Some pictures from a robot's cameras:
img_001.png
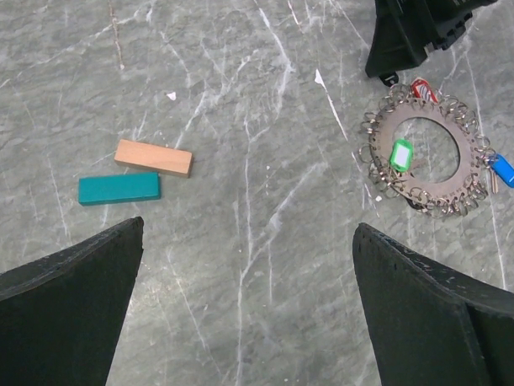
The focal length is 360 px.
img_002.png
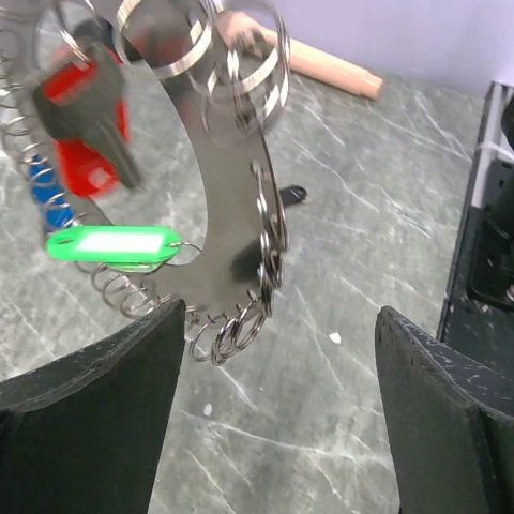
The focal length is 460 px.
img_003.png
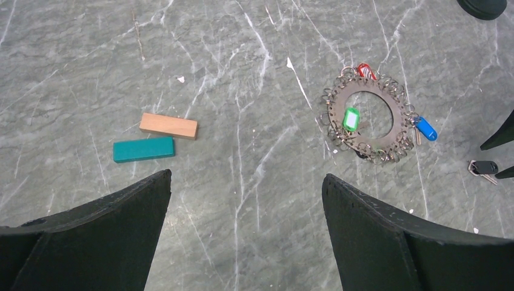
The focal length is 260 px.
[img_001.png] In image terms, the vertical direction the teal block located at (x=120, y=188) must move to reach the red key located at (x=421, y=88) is up.
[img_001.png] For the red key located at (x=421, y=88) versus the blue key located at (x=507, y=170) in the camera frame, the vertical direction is up.
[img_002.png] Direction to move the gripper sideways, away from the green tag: right.
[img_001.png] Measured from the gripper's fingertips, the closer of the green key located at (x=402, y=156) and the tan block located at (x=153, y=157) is the tan block.
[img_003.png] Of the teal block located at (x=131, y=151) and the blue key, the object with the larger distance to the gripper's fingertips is the blue key.
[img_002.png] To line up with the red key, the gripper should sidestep left.
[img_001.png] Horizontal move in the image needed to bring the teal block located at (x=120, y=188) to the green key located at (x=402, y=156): right.
